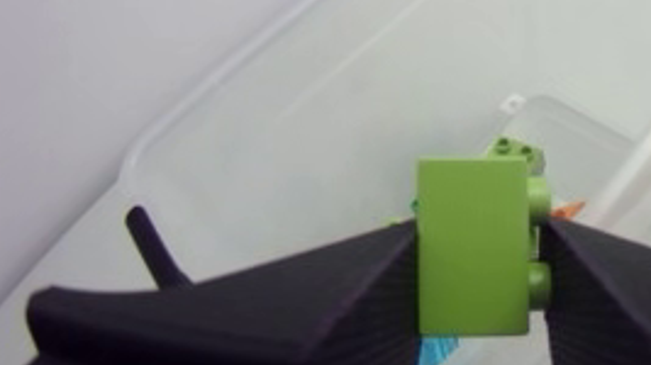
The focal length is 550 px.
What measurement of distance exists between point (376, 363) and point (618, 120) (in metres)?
0.35

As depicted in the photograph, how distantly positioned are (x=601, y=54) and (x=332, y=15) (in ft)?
0.60

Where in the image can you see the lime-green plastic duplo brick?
(469, 227)

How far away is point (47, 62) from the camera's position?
46.3cm

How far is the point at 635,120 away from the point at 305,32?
24.3 centimetres

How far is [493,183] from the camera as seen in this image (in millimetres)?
94

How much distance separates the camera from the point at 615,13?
28.1 cm

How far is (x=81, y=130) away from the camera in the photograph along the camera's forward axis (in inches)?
20.41

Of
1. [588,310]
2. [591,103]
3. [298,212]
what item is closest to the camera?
[588,310]

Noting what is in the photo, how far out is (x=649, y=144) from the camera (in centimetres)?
15.3

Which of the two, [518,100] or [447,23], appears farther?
[518,100]

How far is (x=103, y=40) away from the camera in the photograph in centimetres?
48.3

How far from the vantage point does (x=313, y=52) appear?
0.28m

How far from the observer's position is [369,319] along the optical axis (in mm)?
66

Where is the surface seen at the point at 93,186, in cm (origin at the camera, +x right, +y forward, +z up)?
(-25.0, 55.9, -1.3)

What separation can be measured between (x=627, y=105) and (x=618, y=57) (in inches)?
2.57

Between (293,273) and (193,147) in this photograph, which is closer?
(293,273)

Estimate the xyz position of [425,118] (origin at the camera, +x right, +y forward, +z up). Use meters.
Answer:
(0.063, 0.342, 0.041)
